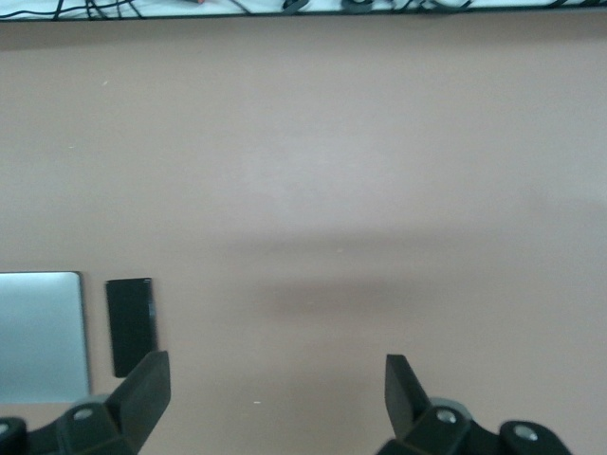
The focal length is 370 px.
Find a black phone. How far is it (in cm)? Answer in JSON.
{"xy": [131, 310], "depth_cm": 57.5}
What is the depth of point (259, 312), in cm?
57.2
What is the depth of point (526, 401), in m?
0.570
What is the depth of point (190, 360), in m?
0.581
